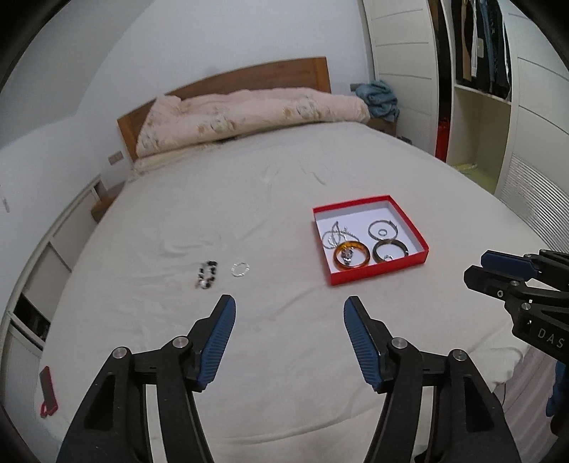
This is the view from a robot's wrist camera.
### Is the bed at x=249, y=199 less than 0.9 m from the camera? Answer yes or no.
yes

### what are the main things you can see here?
a bed, a red tray with ring-shaped items, two small items on the sheet, hanging clothes and black gripper jaws

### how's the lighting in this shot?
it's very bright, with the white surfaces looking washed out.

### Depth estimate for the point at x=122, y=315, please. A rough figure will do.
0.40 m

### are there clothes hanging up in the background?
yes, at the top right

